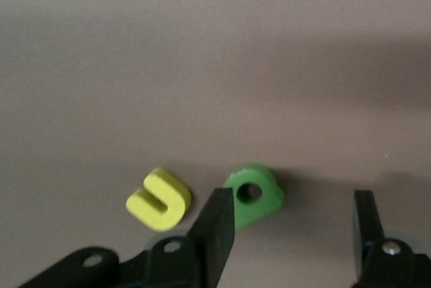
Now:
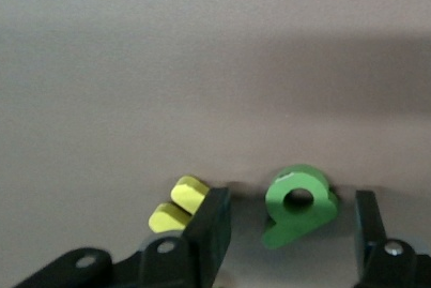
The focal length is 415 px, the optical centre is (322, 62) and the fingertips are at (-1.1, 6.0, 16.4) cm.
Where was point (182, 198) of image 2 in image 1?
[153, 186]
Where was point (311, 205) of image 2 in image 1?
[260, 197]
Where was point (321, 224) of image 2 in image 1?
[266, 213]
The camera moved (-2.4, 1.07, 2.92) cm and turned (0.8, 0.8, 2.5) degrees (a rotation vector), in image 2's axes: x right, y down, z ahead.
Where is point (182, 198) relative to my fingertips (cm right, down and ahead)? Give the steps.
Match in image 1: (153, 186)
Lens distortion: small
Corrected for the turn = (153, 186) rotated by (-0.8, -0.8, -2.5) degrees = (151, 201)
Parallax in x = 151 - 182 = -31 px
Pixels from centre = 151 - 322 = -171 px
Depth = (focal length · move right - pixels from centre · move ahead) / parallax = (415 · (-2.4) - (-171) · 2.92) / (-31) = (-996 - (-499.32)) / (-31) = -496.68 / (-31) = 16.0 cm
Right of the camera = (x - centre x) · depth / focal length = (182 - 322) · 16.0 / 415 = -5.4 cm
Down from the camera = (y - centre y) · depth / focal length = (198 - 62) · 16.0 / 415 = 5.2 cm
Offset = (right, down, depth) - fingertips = (-5.4, 5.2, 16.0) - (-1.1, 6.0, 16.4) = (-4.3, -0.8, -0.4) cm
Would the fingertips close on that exact spot? maybe
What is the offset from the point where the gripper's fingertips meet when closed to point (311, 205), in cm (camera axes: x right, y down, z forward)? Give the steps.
Match in image 1: (260, 197)
Lens distortion: small
Corrected for the turn = (260, 197) rotated by (-0.8, -0.8, -2.5) degrees = (260, 206)
Parallax in x = 260 - 311 = -51 px
Pixels from centre = 260 - 322 = -62 px
Depth = (focal length · move right - pixels from centre · move ahead) / parallax = (415 · (-2.4) - (-62) · 2.92) / (-51) = (-996 - (-181.04)) / (-51) = -814.96 / (-51) = 16.0 cm
Right of the camera = (x - centre x) · depth / focal length = (311 - 322) · 16.0 / 415 = -0.4 cm
Down from the camera = (y - centre y) · depth / focal length = (205 - 62) · 16.0 / 415 = 5.5 cm
Offset = (right, down, depth) - fingertips = (-0.4, 5.5, 16.0) - (-1.1, 6.0, 16.4) = (0.7, -0.5, -0.4) cm
Would the fingertips close on that exact spot? yes
